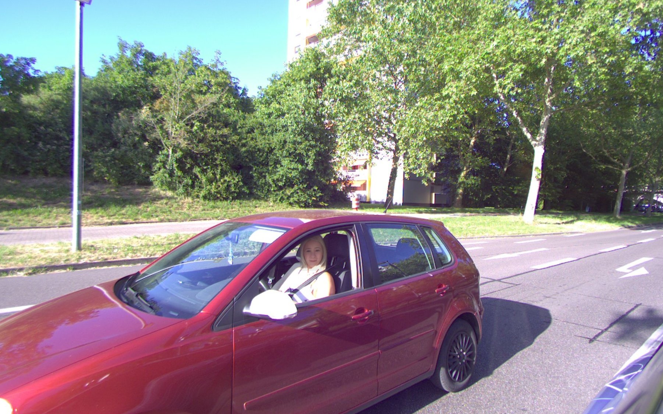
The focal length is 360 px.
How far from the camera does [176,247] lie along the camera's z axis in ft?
9.58

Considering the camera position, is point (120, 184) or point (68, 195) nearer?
point (68, 195)

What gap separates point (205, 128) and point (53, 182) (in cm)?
747

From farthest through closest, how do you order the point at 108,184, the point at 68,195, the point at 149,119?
the point at 149,119, the point at 108,184, the point at 68,195

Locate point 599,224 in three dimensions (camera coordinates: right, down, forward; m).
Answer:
(18.70, 1.18, 25.85)

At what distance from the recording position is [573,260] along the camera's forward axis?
10.4m

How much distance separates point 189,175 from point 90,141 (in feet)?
16.3

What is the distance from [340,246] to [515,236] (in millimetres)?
16040

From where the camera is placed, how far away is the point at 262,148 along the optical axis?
2216 cm

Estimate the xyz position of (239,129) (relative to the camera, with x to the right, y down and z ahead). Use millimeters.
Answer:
(-5659, -4567, 22180)

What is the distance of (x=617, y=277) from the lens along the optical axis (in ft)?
26.0

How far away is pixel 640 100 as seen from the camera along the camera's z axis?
23.3 meters

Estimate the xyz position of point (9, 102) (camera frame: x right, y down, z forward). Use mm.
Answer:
(-14550, -4551, 16141)

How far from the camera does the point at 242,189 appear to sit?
68.3 feet

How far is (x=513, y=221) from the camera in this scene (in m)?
21.4

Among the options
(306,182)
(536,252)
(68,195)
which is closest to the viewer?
(536,252)

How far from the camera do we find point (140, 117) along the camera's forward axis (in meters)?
19.8

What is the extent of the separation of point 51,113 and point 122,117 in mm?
3278

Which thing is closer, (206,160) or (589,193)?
(206,160)

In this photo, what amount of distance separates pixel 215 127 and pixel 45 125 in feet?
27.2

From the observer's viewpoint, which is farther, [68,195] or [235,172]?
[235,172]

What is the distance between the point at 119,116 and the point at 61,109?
9.40 ft

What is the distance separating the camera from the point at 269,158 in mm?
22257
